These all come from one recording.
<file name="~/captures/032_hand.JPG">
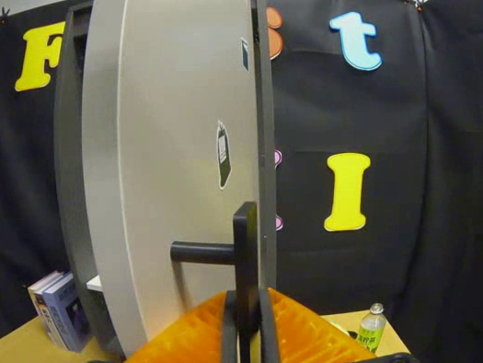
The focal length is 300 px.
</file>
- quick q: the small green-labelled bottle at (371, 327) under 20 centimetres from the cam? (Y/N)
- N
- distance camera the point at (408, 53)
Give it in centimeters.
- Approximately 84.1 centimetres
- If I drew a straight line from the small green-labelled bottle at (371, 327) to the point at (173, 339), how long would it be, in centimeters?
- Approximately 57.2 centimetres
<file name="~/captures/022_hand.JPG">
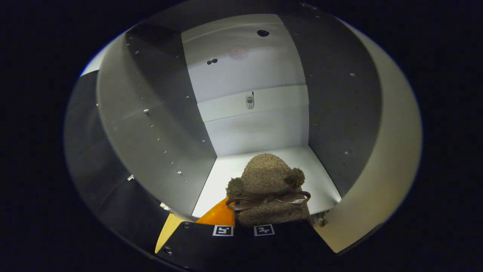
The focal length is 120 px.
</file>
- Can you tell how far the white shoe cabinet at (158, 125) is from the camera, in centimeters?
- Approximately 19.6 centimetres
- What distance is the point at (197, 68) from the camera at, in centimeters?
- Approximately 29.1 centimetres
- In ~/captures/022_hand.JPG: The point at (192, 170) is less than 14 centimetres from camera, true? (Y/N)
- N
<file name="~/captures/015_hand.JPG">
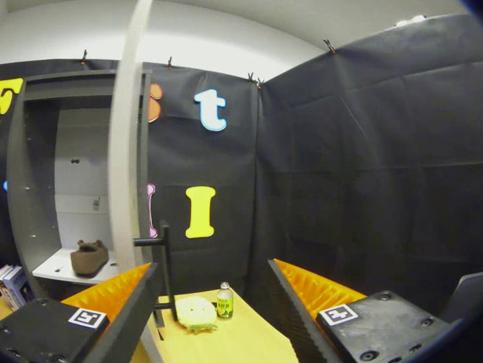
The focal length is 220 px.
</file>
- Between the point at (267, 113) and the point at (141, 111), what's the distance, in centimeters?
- Approximately 81.1 centimetres
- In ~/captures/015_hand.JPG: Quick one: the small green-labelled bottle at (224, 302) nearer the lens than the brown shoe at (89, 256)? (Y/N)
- N
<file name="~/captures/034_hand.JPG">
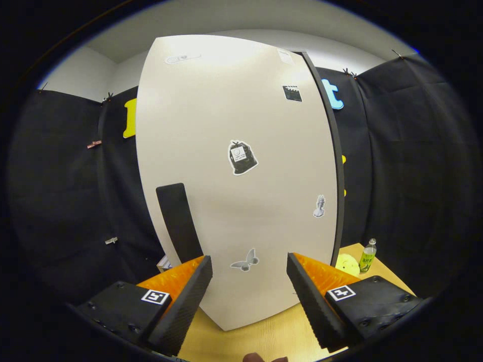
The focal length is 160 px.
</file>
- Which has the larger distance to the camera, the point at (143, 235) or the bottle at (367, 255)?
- The point at (143, 235)
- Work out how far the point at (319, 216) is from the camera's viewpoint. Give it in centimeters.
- Approximately 27.4 centimetres
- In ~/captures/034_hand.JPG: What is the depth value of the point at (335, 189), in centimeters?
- Approximately 27.5 centimetres
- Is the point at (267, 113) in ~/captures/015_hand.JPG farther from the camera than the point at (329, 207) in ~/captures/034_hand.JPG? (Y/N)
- Y
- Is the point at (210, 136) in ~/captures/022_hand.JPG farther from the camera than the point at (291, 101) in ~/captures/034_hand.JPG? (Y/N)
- Y
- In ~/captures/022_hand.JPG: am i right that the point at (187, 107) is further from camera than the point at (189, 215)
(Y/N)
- Y
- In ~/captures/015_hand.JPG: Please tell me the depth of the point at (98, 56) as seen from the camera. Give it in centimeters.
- Approximately 76.8 centimetres
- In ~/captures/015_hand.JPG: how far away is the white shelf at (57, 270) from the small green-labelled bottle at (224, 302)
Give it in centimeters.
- Approximately 52.2 centimetres
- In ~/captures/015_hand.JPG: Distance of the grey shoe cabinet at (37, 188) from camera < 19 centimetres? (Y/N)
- N
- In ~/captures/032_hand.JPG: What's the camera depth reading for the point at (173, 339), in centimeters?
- Approximately 9.6 centimetres
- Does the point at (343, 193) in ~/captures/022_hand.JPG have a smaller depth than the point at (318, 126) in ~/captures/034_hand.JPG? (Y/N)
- Y
